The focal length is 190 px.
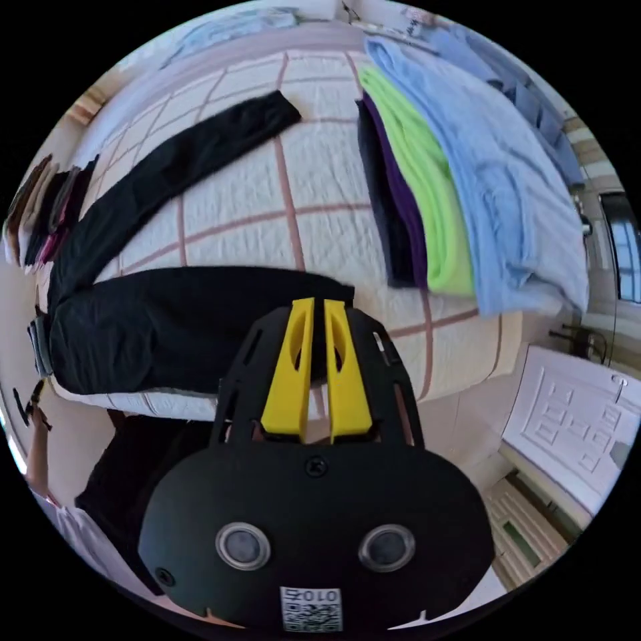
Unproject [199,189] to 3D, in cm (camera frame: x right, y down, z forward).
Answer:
(-19.3, -22.3, 21.6)

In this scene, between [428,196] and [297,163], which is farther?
[297,163]

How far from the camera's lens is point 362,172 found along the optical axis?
220 mm

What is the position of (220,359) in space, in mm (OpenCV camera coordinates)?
(-145, 47, 251)

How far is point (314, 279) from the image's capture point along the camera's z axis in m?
0.237

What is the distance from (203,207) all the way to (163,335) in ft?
0.689

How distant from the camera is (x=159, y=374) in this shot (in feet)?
0.828

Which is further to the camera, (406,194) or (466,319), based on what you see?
(466,319)

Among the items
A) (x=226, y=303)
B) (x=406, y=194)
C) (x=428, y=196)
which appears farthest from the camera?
(x=226, y=303)

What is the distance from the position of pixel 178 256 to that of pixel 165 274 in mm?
36

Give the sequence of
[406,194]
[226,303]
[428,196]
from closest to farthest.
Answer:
[428,196] → [406,194] → [226,303]

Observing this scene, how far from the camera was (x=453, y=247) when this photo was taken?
4.54 inches

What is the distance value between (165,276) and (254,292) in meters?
0.161

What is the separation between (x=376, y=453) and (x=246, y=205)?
30.4 cm

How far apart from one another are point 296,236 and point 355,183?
122mm

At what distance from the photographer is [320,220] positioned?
23.3 centimetres

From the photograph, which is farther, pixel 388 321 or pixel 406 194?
pixel 388 321

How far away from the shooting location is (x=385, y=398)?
67mm

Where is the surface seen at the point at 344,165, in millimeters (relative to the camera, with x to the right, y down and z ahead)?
(39, -242, 218)

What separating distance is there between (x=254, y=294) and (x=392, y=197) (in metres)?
0.220

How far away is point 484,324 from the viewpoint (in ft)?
0.827

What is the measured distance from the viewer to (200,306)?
0.775ft

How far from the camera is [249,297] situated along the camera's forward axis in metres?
0.237
